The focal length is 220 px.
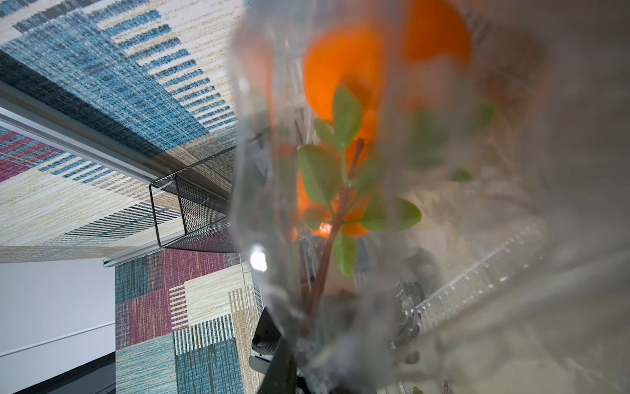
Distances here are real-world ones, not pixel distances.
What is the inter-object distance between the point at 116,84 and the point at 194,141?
0.145 m

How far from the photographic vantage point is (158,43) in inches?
9.97

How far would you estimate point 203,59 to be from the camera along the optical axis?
28.6cm

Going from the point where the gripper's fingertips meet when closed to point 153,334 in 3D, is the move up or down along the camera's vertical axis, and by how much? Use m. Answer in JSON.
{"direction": "down", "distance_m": 0.394}

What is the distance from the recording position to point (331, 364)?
70mm

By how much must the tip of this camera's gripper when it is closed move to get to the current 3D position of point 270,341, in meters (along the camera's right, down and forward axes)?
(-0.054, 0.128, 0.194)

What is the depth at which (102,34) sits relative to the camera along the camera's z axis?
23.0 cm

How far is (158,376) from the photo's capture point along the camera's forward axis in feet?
2.361

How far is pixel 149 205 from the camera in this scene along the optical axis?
0.556 m

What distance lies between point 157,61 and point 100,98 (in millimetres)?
94

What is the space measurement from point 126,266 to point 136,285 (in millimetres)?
84

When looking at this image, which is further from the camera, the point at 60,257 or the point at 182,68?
the point at 60,257

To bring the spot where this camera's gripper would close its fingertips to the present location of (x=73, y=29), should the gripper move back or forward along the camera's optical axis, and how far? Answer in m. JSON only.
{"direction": "forward", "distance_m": 0.123}

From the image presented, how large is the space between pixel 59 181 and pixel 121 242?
0.394 metres

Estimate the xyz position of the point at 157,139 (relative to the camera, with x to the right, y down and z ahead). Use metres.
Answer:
(-0.266, -0.091, 0.383)

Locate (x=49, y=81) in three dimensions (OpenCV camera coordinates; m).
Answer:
(-0.298, -0.120, 0.251)

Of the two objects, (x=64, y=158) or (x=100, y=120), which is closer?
(x=100, y=120)

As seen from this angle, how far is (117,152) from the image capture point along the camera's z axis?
33.9cm

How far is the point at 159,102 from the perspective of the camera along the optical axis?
0.323 meters

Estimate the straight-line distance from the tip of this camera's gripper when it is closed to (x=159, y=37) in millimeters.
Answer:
315

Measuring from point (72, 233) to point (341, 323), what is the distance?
0.780 meters

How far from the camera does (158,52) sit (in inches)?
10.30

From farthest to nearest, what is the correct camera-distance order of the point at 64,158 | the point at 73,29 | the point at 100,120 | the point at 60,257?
the point at 60,257 → the point at 64,158 → the point at 100,120 → the point at 73,29

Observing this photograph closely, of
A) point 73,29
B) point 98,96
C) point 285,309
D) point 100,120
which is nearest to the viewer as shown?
point 285,309

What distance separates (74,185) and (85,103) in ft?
0.687

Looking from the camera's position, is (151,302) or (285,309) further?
(151,302)

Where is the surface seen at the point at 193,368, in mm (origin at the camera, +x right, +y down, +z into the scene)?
(-381, 522, 714)
